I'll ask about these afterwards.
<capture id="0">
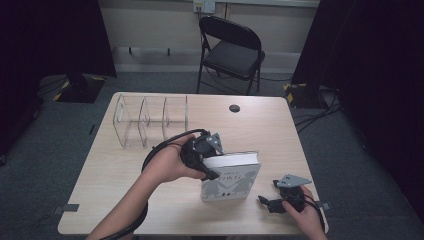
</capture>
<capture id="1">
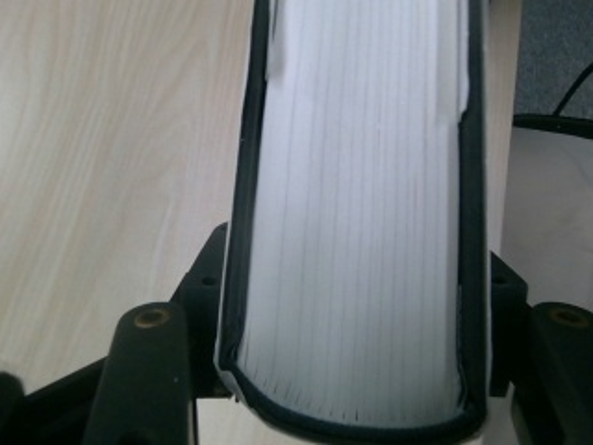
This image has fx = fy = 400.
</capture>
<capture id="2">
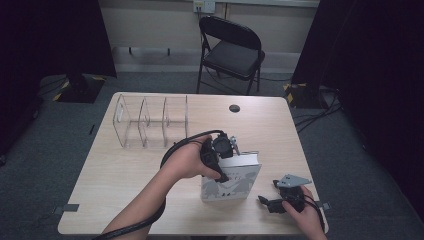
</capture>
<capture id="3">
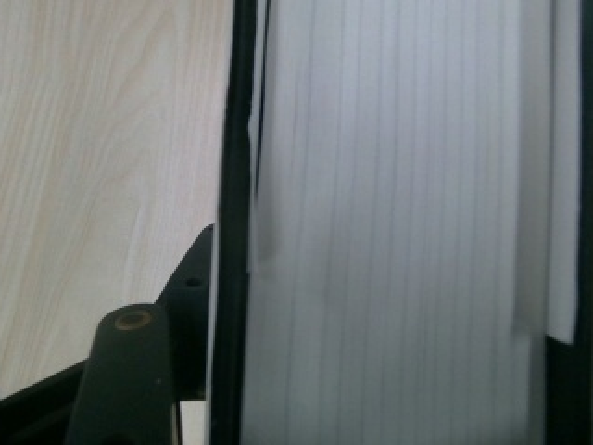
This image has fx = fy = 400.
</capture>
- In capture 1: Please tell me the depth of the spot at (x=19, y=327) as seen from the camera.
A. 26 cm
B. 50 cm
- A
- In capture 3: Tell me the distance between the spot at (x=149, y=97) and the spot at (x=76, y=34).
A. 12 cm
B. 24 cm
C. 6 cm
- C
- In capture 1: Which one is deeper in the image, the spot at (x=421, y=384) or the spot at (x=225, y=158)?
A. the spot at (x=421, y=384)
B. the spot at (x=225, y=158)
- B
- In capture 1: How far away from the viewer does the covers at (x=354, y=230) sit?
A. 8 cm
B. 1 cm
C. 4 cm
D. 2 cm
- A
